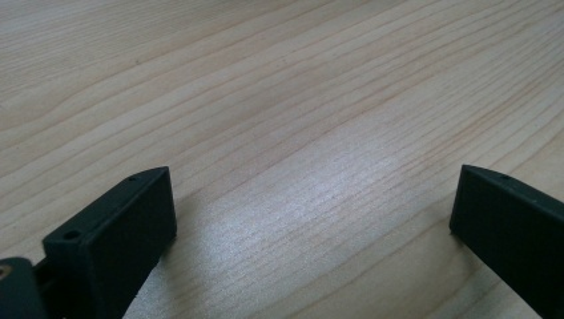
Estimate depth: the spot at 212,196.

8.8 cm

How far away does the spot at 520,87 sit from the point where this was shot?

11.1 cm

From this vantage point, how far off is the spot at 487,153?

9.7 cm

Which is farther away in this picture, the spot at 19,76 or the spot at 323,301?

the spot at 19,76

Range to the spot at 419,213?

8.7 cm

camera to the spot at 232,303 distance pls

7.4 cm

Find the real distance, not the image one, between the spot at 19,76 and the spot at 520,87.

19.1 cm

